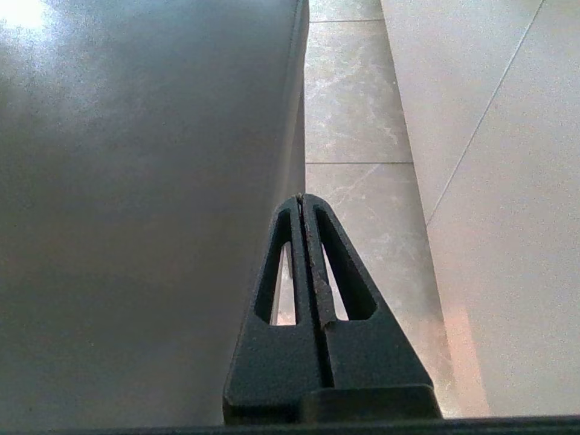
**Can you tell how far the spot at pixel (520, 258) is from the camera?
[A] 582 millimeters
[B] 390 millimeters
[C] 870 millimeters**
[B]

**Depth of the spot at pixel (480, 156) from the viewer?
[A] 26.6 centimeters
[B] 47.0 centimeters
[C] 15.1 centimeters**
[B]

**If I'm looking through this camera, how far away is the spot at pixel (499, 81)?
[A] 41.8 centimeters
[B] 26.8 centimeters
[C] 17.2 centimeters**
[A]

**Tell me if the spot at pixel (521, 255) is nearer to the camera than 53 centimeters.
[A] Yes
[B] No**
[A]

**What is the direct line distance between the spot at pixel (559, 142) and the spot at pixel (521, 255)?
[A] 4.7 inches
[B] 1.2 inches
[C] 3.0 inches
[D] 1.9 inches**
[A]

